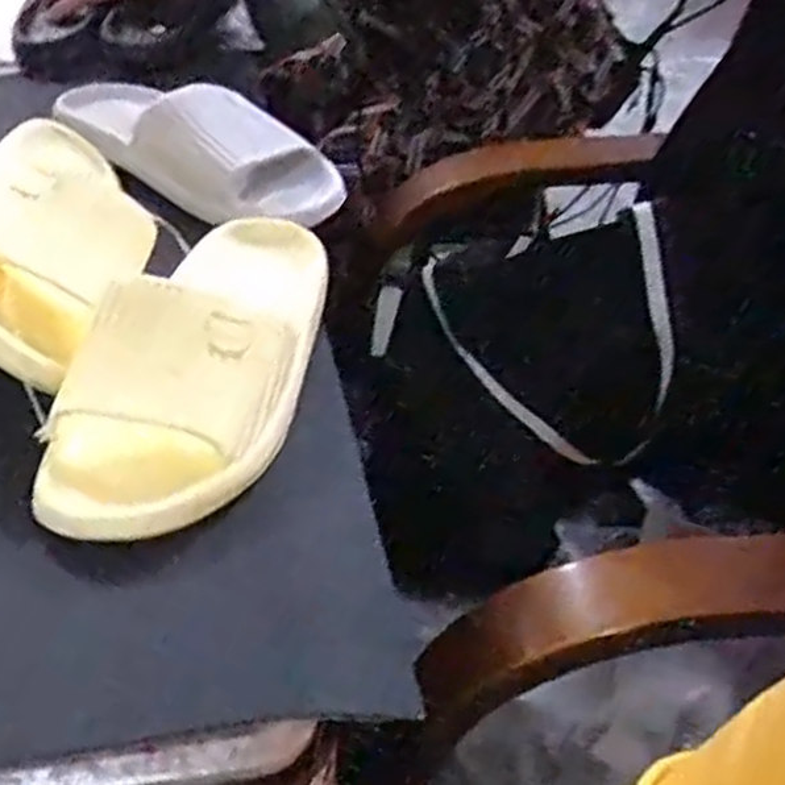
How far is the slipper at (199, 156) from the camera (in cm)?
69.4
